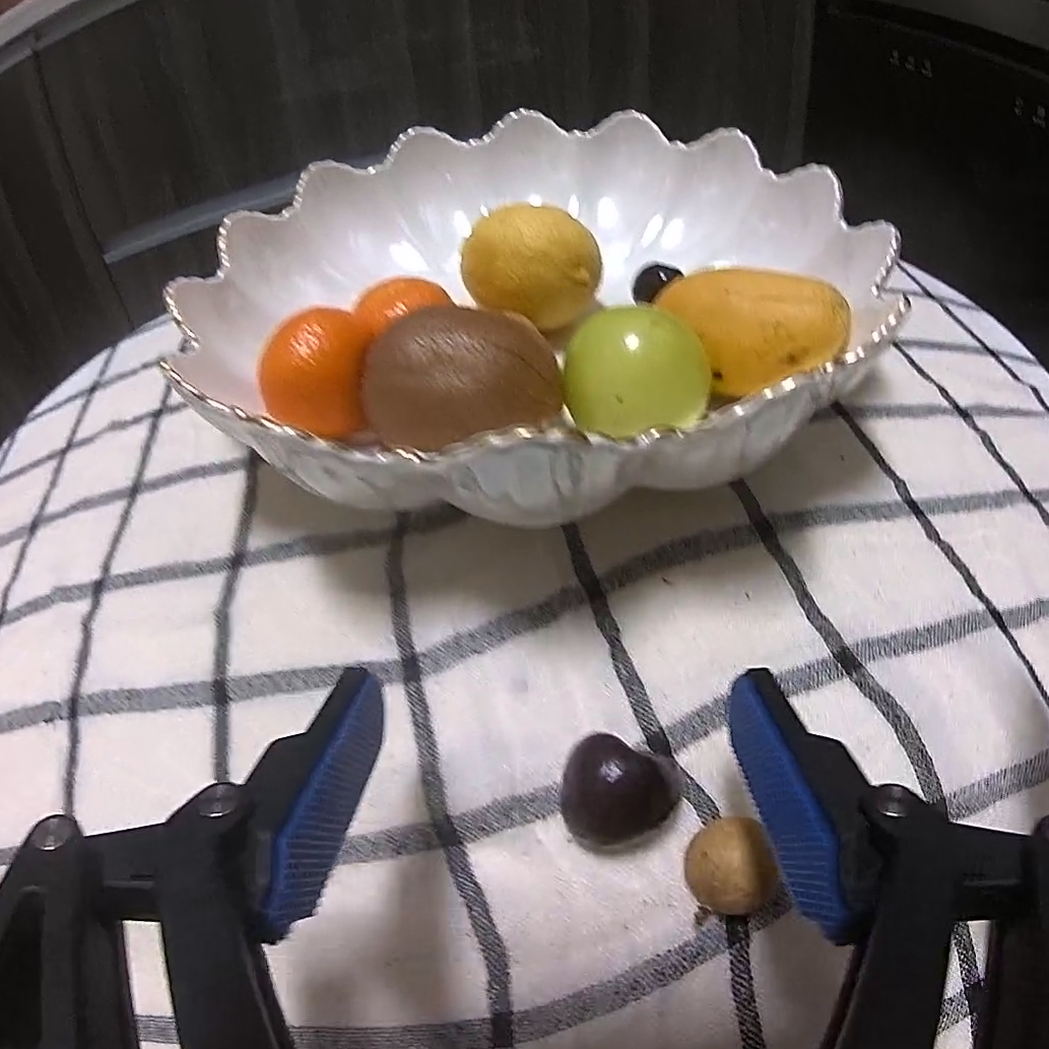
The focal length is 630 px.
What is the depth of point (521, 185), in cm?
31.9
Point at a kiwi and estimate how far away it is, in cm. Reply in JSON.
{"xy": [447, 374], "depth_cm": 17.9}
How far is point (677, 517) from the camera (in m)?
0.204
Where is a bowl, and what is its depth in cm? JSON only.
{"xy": [655, 199], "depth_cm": 30.3}
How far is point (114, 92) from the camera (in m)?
0.490
